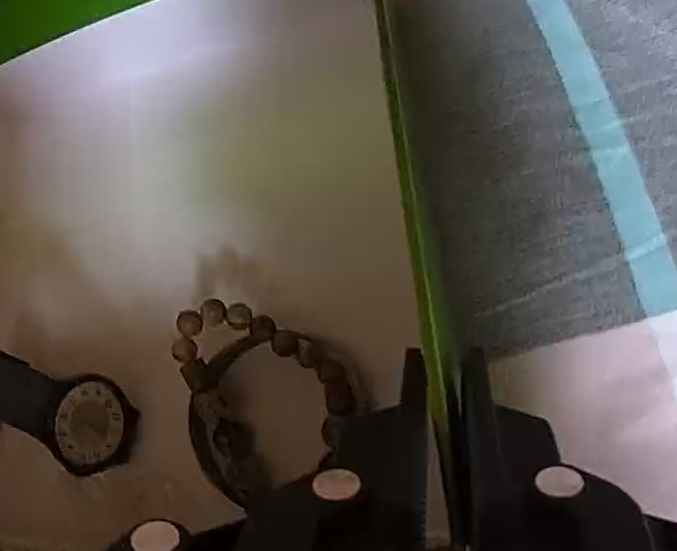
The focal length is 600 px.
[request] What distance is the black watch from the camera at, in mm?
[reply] The camera is 172 mm from the black watch.
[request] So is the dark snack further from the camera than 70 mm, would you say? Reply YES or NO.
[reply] This image doesn't seem to have a dark snack in it.
